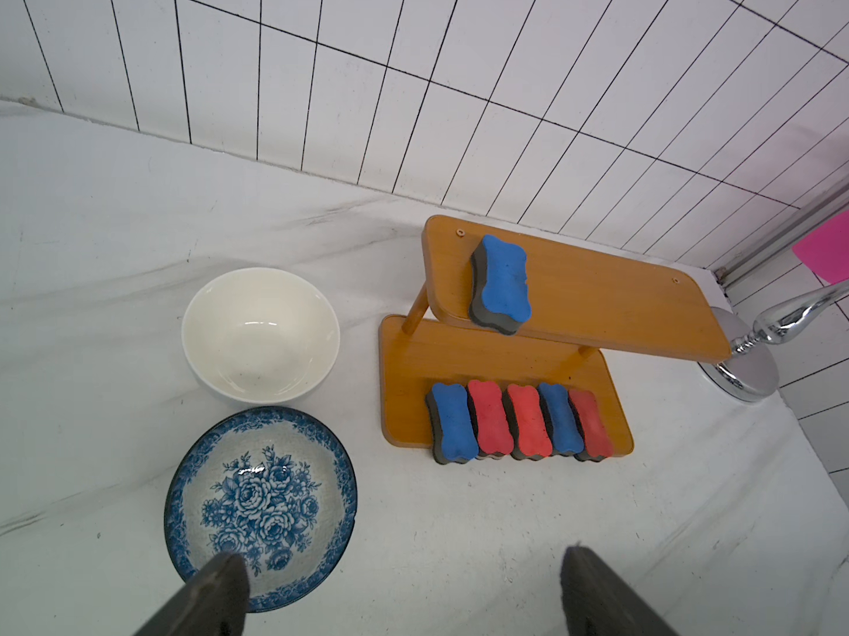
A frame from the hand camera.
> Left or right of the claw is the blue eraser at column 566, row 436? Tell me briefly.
Looks like right.
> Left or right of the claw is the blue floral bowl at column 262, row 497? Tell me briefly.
Looks like left.
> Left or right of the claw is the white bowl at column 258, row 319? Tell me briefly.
Looks like left.
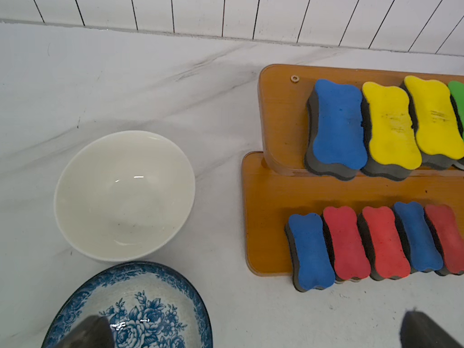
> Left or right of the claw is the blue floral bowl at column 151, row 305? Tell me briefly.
Looks like left.
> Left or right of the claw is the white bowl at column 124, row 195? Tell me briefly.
Looks like left.
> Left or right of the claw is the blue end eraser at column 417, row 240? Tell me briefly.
Looks like right.
